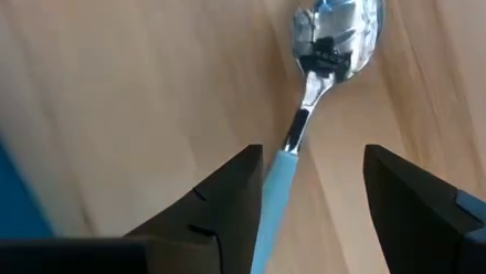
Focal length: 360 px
From this vantage point, how far off is the spoon at (337,21)? Answer in a sentence. Answer: The depth is 11.5 cm.
From this vantage point, how far off is the light-blue handle at (281,176)? Answer in a sentence. Answer: The depth is 12.8 cm.
how much sideways and how much vertical for the gripper to target the spoon at (337,21)
Answer in a sentence. Answer: Correction is 0.5 cm to the right and 4.0 cm up.
Need to align with the light-blue handle at (281,176): what's my horizontal and vertical correction? Answer in a sentence. Answer: I'd say 1.3 cm to the left and 1.4 cm down.
